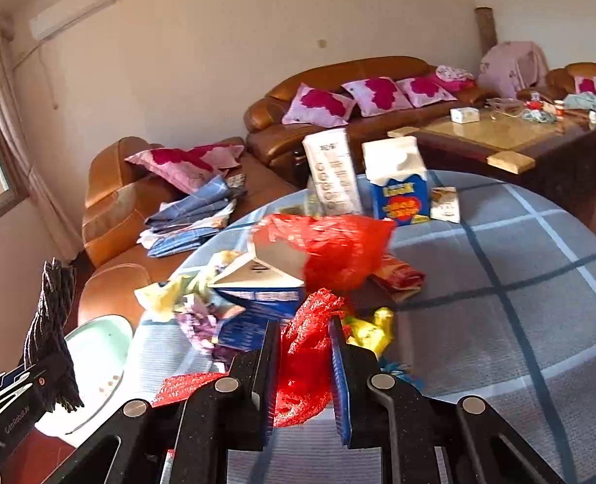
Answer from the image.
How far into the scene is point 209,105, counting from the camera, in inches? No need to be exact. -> About 95 inches
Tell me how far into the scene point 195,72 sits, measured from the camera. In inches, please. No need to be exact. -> About 88 inches
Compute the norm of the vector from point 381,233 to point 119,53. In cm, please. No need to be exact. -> About 286 centimeters
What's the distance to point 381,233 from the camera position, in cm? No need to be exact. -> About 24 centimeters
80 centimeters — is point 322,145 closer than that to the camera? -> Yes
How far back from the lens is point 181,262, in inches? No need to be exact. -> About 38 inches
